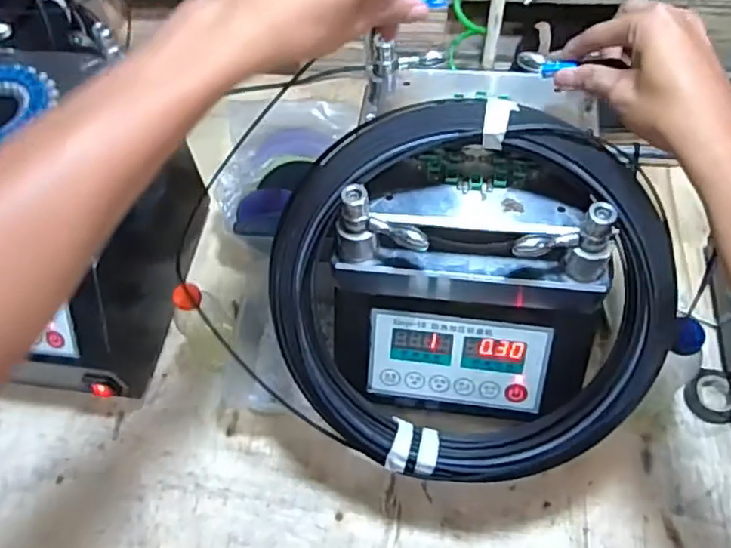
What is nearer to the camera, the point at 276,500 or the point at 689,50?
the point at 689,50

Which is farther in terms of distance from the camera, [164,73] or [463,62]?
[463,62]

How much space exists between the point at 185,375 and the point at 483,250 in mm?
394

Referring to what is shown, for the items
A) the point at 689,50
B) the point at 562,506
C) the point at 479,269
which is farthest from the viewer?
the point at 562,506

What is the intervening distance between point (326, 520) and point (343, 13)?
472mm

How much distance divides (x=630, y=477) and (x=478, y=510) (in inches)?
6.21

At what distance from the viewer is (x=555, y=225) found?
0.458 meters

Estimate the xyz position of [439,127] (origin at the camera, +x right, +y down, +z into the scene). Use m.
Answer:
(0.053, -0.106, 0.437)

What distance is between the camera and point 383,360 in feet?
1.779

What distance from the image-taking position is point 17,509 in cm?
63.0

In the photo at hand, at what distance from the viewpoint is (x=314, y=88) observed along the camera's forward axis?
3.168ft

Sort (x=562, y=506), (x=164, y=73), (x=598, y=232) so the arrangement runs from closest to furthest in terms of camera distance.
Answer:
(x=164, y=73) → (x=598, y=232) → (x=562, y=506)

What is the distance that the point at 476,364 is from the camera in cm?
52.7

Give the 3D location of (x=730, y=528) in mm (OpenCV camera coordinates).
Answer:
(351, 245, 584)

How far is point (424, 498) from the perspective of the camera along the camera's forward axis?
615 mm

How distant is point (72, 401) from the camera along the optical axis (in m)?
0.695

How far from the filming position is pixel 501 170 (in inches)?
18.50

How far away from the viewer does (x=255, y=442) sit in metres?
0.657

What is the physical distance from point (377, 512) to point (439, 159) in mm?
357

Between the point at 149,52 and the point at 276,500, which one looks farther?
the point at 276,500

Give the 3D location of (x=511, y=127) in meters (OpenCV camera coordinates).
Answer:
(0.103, -0.104, 0.428)

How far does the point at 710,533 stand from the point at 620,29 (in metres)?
0.474

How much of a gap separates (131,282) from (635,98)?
56.5 centimetres
